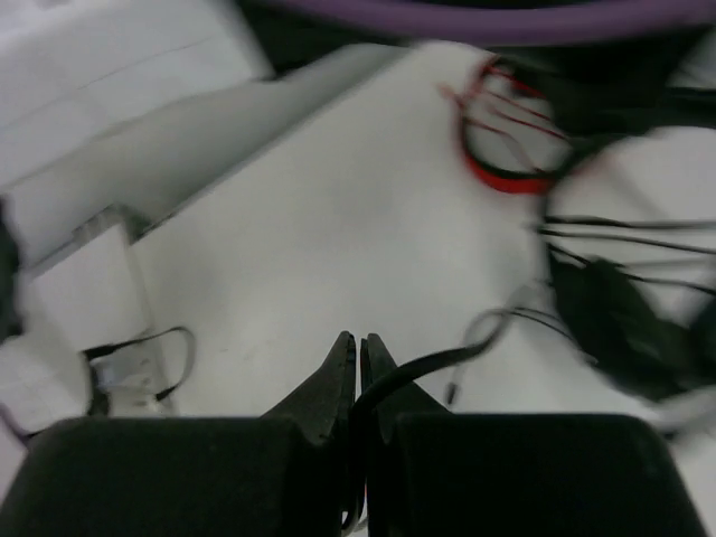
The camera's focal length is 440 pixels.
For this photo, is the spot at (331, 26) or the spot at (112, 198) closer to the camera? the spot at (331, 26)
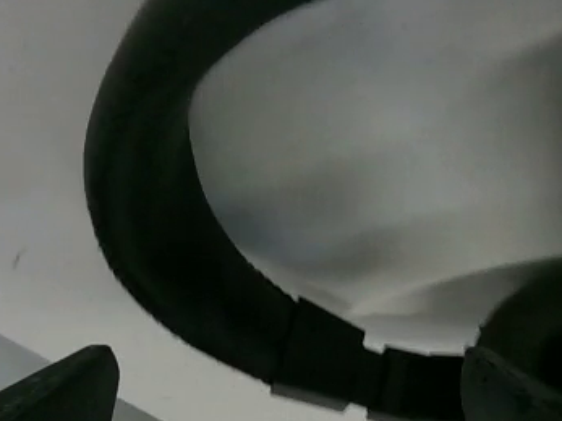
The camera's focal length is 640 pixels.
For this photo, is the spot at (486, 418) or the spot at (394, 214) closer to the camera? the spot at (486, 418)
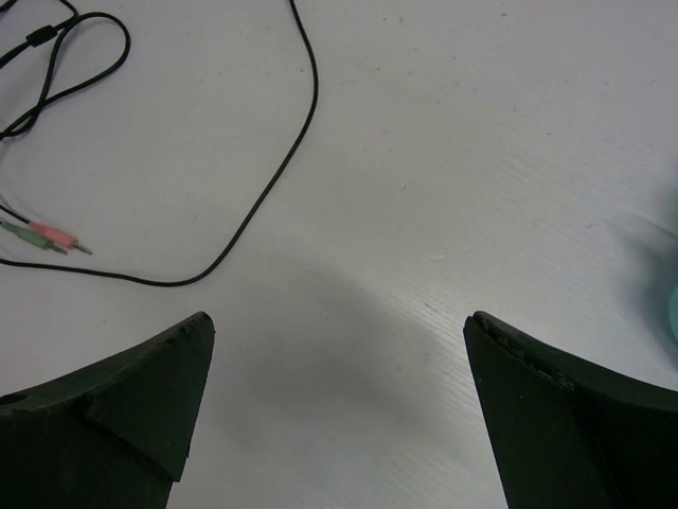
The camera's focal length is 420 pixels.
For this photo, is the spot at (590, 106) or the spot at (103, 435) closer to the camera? the spot at (103, 435)
